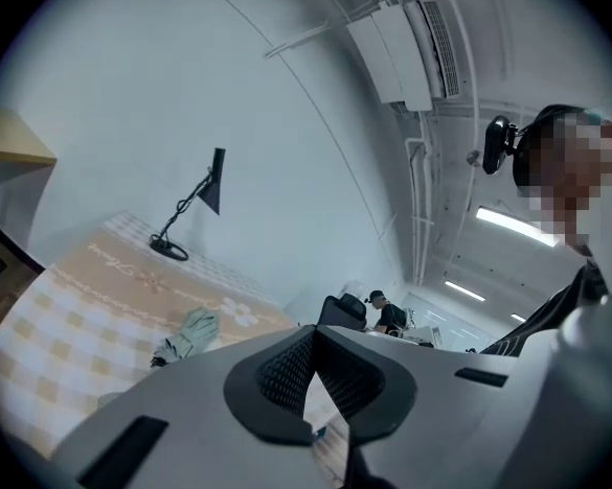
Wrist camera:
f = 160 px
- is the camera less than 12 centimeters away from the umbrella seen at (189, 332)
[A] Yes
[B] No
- B
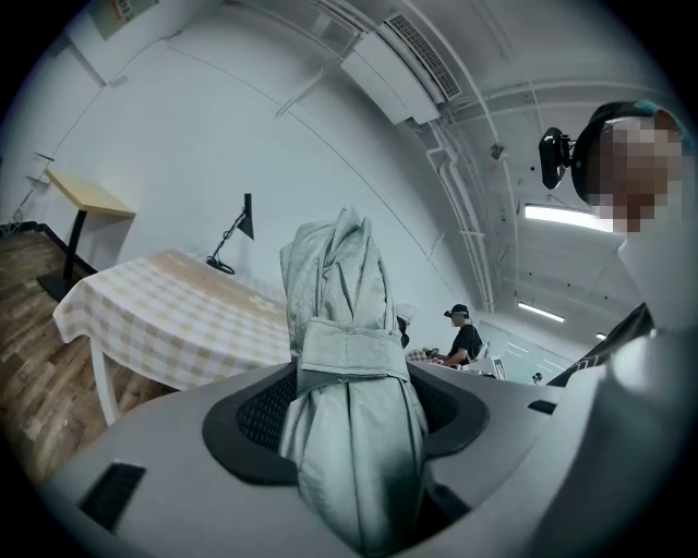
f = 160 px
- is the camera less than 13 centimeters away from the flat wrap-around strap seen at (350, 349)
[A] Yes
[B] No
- A
